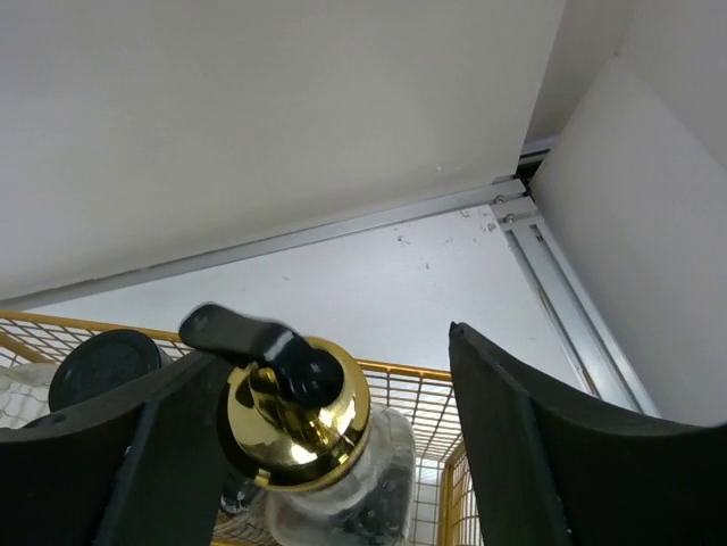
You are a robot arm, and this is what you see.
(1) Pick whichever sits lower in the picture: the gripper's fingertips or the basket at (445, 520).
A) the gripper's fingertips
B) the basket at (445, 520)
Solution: B
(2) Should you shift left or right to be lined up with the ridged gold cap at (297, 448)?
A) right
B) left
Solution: B
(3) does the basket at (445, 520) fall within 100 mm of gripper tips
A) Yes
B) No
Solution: B
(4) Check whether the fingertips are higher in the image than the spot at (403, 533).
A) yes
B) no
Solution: A
